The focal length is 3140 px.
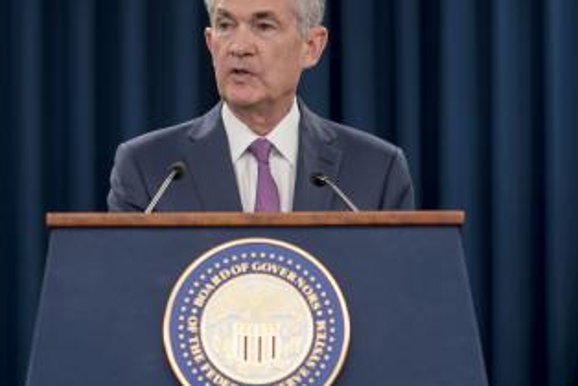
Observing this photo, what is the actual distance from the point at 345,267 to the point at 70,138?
5724 millimetres

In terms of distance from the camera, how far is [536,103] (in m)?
9.66

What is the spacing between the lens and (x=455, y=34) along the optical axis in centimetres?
952

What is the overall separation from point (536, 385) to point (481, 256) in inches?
16.9

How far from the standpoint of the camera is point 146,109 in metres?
9.51

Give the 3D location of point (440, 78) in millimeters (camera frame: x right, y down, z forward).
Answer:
(462, -350, 9554)

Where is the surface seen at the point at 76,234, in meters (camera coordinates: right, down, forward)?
(-0.26, 0.05, 3.84)

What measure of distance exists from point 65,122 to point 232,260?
19.0 feet

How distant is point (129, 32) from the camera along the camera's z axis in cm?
950

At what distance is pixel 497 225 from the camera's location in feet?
30.9

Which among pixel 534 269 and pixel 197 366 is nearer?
pixel 197 366

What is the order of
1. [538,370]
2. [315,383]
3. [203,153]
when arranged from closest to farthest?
[315,383] → [203,153] → [538,370]

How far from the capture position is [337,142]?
560cm

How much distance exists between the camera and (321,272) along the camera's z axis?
380cm

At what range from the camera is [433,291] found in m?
3.79

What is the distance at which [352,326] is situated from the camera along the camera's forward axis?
12.2 feet

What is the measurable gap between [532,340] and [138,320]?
5878mm

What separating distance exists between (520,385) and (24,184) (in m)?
1.59

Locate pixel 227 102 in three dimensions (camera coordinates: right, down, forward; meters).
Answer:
(-0.11, -0.16, 5.49)

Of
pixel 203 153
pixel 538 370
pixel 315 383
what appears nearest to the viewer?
pixel 315 383

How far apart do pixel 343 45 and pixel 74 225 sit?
575cm

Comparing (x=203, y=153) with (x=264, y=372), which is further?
(x=203, y=153)
